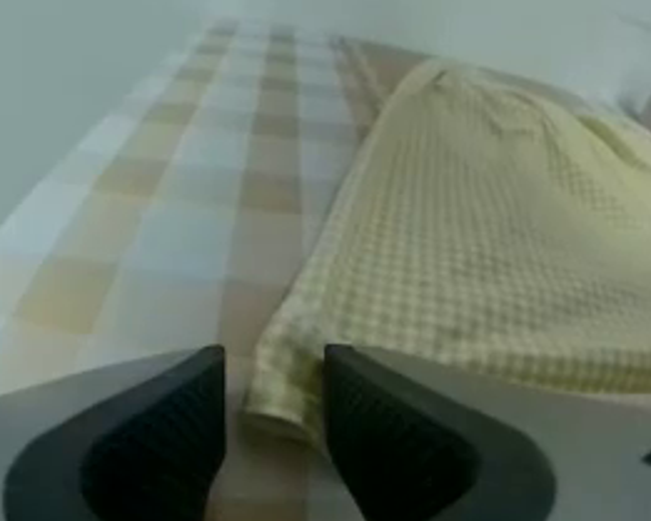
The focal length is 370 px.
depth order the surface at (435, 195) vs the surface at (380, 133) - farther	the surface at (380, 133)
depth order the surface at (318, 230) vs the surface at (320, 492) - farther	the surface at (318, 230)
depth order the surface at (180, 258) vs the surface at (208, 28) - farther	the surface at (208, 28)
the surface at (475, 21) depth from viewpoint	16.4 in
